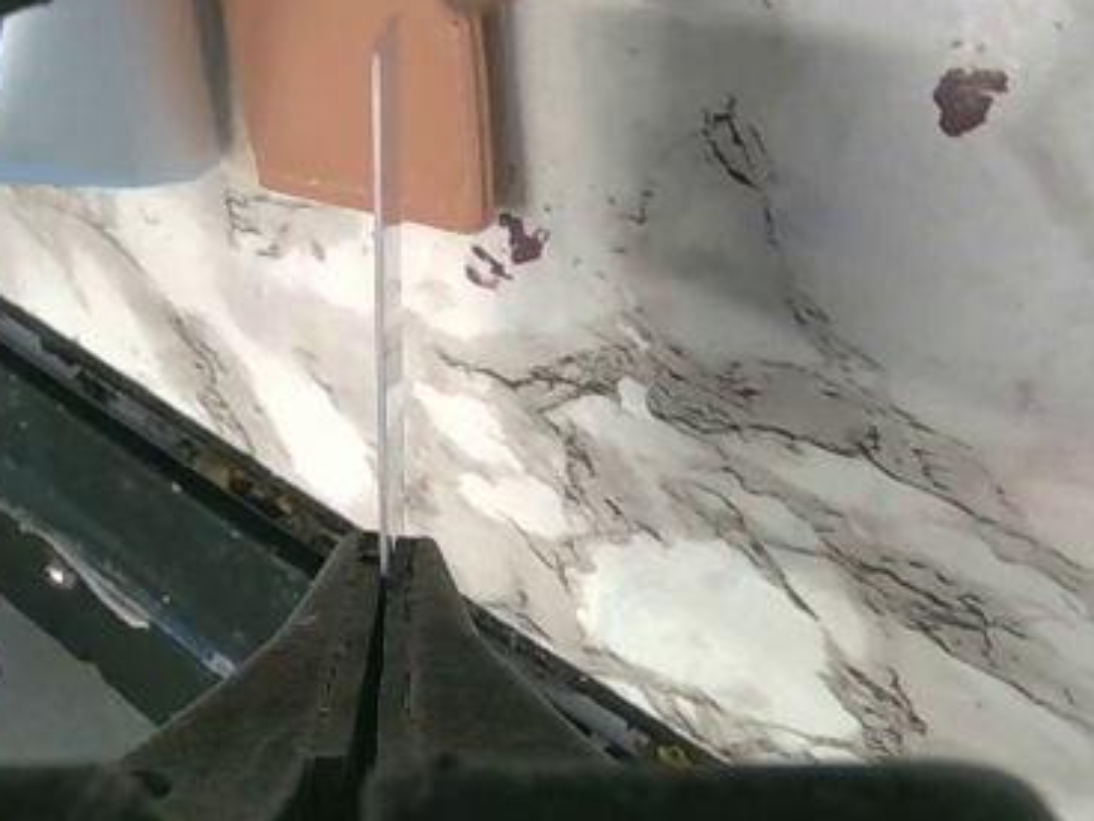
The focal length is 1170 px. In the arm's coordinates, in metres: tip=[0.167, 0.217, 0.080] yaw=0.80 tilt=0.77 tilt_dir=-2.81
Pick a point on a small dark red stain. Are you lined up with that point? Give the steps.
Small dark red stain: at (964, 93)
Going straight down, the gripper lands at: (682, 352)
Gap right in the image ≈ 0.036 m
Gap up in the image ≈ 0.050 m
Image right, in the arm's axes = (cos(yaw), sin(yaw)) = (cos(0.80), sin(0.80)) = (0.697, 0.717)
Image up, in the arm's axes = (-sin(yaw), cos(yaw)) = (-0.717, 0.697)
Move = gap right × image right + gap up × image up = 0.036 × (0.697, 0.717) + 0.050 × (-0.717, 0.697) = (-0.011, 0.061) m
Goal = tip + move = (0.167, 0.217) + (-0.011, 0.061) = (0.156, 0.278) m
Length of the move = √((-0.011)² + 0.061²) = 0.062 m
Lined up (within 0.02 m)? 0.062 ≥ 0.02, so no
